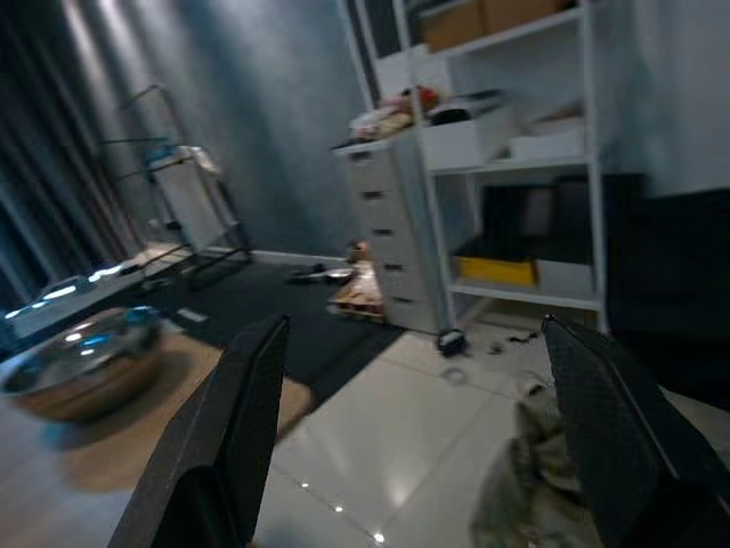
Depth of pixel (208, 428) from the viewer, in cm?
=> Roughly 7.0cm.
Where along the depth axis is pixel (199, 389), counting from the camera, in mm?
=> Roughly 88mm.
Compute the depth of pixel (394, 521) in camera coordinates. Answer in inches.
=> Roughly 40.1in.
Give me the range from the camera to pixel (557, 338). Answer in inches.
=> Roughly 4.2in.
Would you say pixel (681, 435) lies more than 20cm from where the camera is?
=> No.
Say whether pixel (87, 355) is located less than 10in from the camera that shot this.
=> No.
